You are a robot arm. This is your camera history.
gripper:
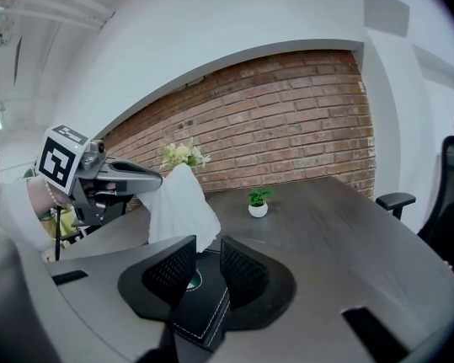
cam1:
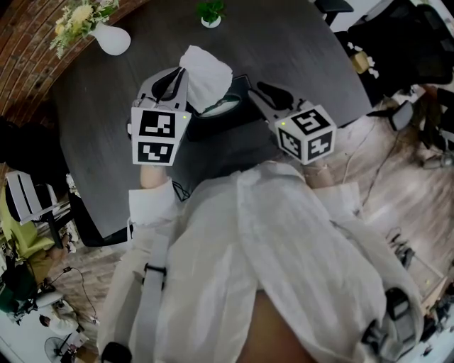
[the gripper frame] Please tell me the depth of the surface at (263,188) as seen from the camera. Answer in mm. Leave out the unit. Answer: 658
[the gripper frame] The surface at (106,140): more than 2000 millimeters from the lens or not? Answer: no
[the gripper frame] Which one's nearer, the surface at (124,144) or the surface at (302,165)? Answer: surface at (302,165)
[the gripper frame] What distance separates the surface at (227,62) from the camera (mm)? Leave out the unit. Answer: 477
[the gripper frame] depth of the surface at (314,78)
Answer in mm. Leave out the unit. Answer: 478
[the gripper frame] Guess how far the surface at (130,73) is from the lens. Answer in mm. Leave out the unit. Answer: 521
